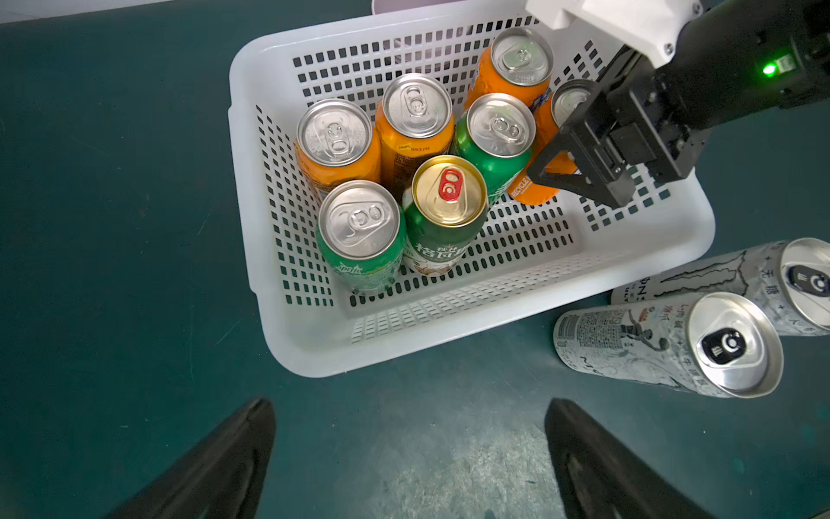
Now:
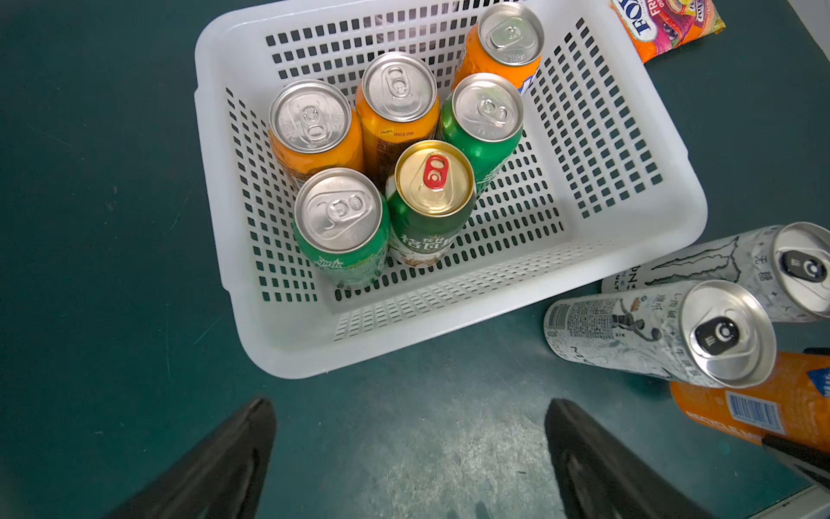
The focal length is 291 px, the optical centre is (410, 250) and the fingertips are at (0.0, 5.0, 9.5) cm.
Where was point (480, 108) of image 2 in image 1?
[493, 125]
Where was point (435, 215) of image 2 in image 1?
[450, 226]
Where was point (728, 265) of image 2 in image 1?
[736, 278]
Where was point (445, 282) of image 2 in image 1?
[457, 290]
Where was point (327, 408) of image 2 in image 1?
[339, 410]
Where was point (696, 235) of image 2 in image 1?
[704, 249]
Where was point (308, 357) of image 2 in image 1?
[327, 357]
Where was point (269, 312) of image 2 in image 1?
[292, 313]
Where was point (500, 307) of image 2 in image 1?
[511, 315]
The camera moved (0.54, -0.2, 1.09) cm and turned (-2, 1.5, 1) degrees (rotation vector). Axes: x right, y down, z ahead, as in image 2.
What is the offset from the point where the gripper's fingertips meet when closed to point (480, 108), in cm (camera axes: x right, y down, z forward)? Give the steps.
Same point in image 1: (493, 125)
Lens distortion: small
With the camera's turn undone = (493, 125) rotated by (2, -1.5, -1) degrees = (484, 112)
Parallax in x = 484 - 480 = 4 px, too small to triangulate
Depth by eye: about 21.1 cm
Right of the camera: about 5.0 cm
Down from the camera: about -9.7 cm
Offset = (right, down, depth) - fingertips = (5.0, -9.7, 21.1) - (0.0, 5.0, 9.5) = (5.0, -14.7, 11.6) cm
Would closing now pinch that exact spot? no
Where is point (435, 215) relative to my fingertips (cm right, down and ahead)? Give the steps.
Same point in image 1: (450, 226)
Lens distortion: small
With the camera's turn undone = (450, 226) rotated by (2, -1.5, -1) degrees = (442, 215)
Parallax in x = 442 - 435 = 7 px, too small to triangulate
Depth by eye: about 18.7 cm
Right of the camera = (x - centre x) * depth / focal length = (435 - 410) * 18.7 / 291 = 1.6 cm
Down from the camera = (y - centre y) * depth / focal length = (215 - 250) * 18.7 / 291 = -2.2 cm
Offset = (right, down, depth) - fingertips = (1.6, -2.2, 18.7) - (0.0, 5.0, 9.5) = (1.6, -7.2, 9.2) cm
Would closing now pinch that exact spot? no
